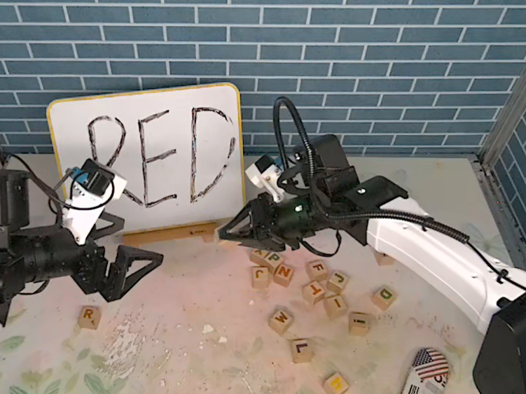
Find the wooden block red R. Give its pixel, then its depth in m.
(88, 316), 0.938 m
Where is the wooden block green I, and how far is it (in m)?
(359, 321), 0.938 m
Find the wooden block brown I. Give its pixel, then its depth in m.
(335, 305), 0.960 m
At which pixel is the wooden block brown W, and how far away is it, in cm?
(281, 318), 93.8 cm
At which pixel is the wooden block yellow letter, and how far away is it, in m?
(335, 385), 0.857 m
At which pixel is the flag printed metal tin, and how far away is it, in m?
(425, 385), 0.858 m
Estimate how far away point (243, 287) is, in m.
1.014
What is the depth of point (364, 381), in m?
0.893
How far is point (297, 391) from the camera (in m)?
0.882
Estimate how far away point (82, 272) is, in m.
0.606
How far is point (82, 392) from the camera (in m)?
0.879
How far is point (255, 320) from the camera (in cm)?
97.5
